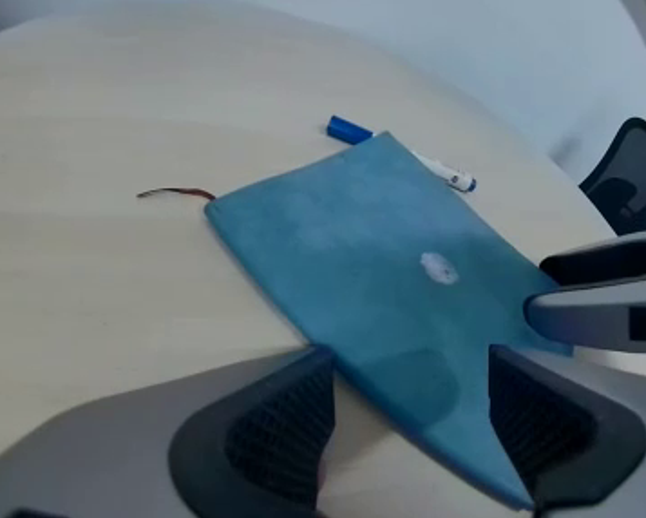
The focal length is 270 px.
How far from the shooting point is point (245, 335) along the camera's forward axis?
12.5 cm

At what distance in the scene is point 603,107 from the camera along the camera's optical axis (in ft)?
2.305

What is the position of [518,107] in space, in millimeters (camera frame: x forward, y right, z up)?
(739, 701, 569)

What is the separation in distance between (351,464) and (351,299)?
7.2 cm

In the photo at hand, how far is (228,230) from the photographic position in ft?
0.465

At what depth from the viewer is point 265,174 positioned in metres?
0.183

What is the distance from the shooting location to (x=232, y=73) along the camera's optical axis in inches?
10.26

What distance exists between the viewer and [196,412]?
0.196ft

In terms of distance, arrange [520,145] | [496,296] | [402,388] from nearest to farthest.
[402,388]
[496,296]
[520,145]

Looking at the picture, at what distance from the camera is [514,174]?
294 millimetres

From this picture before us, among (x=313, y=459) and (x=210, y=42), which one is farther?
(x=210, y=42)

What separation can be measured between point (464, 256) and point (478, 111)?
474 millimetres

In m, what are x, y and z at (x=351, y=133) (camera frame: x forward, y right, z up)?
(0.216, 0.020, 0.105)

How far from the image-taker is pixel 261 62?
0.968 feet

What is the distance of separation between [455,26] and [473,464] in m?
0.896

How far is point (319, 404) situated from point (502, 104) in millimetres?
1074

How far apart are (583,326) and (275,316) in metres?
0.150

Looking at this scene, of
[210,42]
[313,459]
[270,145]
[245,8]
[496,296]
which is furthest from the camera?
[245,8]

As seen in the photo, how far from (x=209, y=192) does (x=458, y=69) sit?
0.845 meters

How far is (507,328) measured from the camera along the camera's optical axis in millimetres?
137

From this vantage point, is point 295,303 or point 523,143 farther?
point 523,143

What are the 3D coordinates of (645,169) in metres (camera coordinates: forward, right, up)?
(0.528, 1.202, 0.312)

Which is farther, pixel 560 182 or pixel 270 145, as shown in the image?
pixel 560 182
